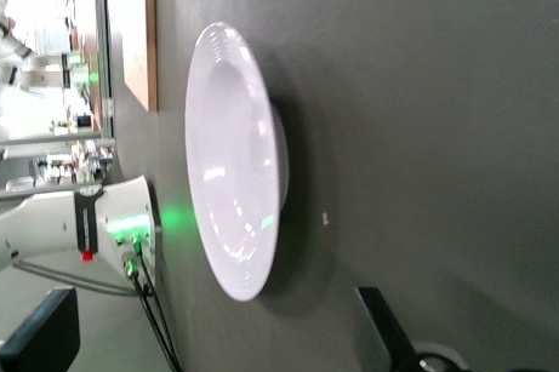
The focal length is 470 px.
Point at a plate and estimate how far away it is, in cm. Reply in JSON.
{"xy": [235, 138], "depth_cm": 40.0}
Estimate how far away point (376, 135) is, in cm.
24.0
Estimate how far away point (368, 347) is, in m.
0.13
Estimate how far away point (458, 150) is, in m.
0.19
